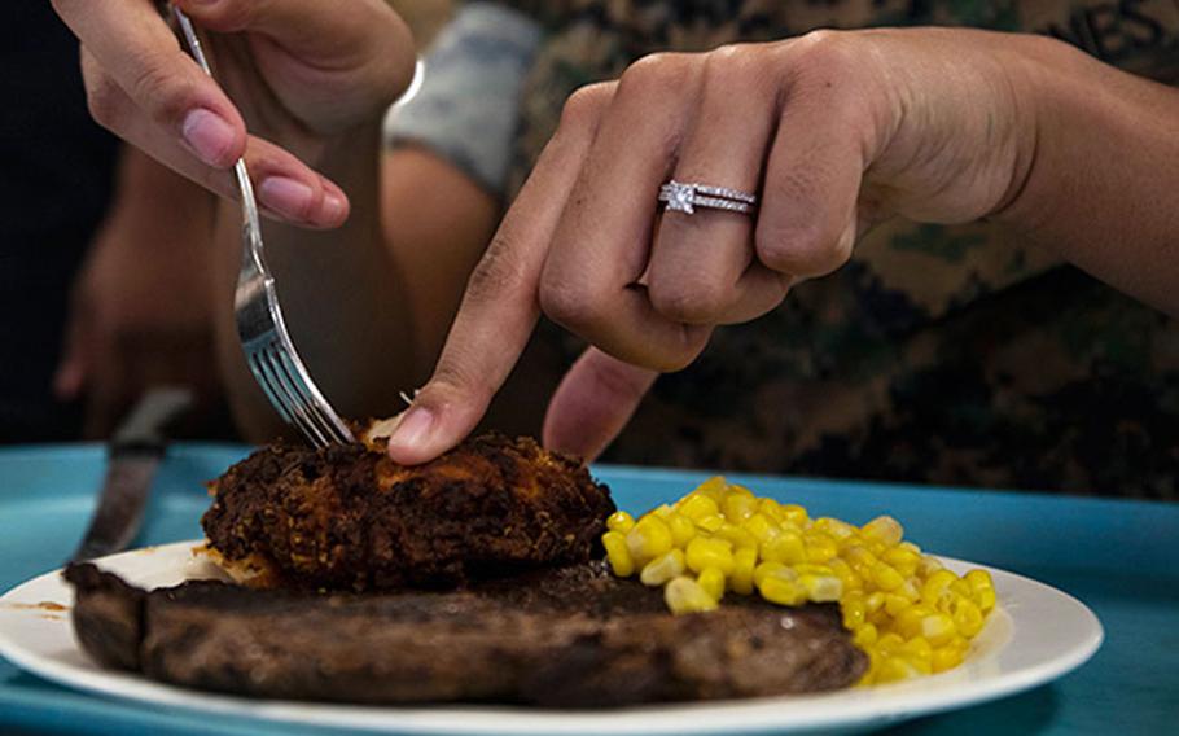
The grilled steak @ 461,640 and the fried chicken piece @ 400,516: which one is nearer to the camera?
the grilled steak

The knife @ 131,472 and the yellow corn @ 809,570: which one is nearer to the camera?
the yellow corn

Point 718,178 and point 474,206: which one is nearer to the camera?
point 718,178

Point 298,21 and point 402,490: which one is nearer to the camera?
point 402,490

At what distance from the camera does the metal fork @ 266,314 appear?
50cm

